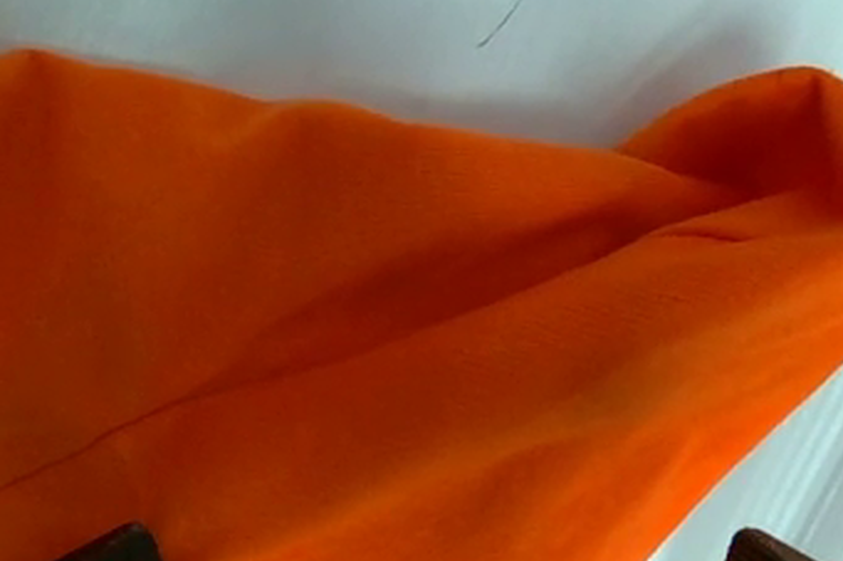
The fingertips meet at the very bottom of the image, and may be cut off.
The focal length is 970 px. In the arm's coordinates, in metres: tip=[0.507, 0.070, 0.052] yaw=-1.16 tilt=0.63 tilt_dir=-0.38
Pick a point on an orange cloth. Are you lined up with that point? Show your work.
Orange cloth: pixel (409, 376)
Going straight down, the gripper lands at: (405, 507)
Error right in the picture ≈ 0.001 m
Error up in the picture ≈ 0.022 m
Picture right, in the arm's axes = (cos(yaw), sin(yaw)) = (cos(-1.16), sin(-1.16)) = (0.399, -0.917)
Picture up, in the arm's axes = (-sin(yaw), cos(yaw)) = (0.917, 0.399)
Move = error right × picture right + error up × picture up = 0.001 × (0.399, -0.917) + 0.022 × (0.917, 0.399) = (0.021, 0.008) m
Goal = tip + move = (0.507, 0.070) + (0.021, 0.008) = (0.528, 0.078) m
Distance to move = √(0.021² + 0.008²) = 0.022 m
Lined up (within 0.02 m)? 0.022 ≥ 0.02, so no
